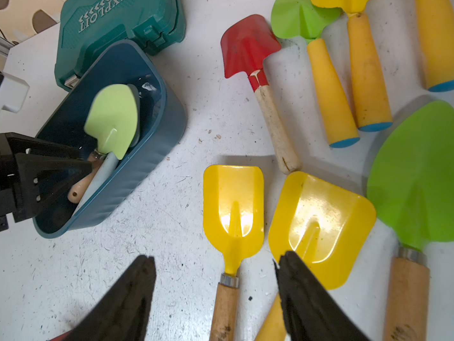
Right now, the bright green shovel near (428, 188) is 19 centimeters from the gripper tips.
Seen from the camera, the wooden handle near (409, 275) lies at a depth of 15 centimeters.
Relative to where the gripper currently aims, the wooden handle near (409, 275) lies 14 centimeters to the right and 6 centimeters down.
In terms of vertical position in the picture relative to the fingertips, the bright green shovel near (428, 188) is further up.
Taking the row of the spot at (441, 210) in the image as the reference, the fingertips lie below it.
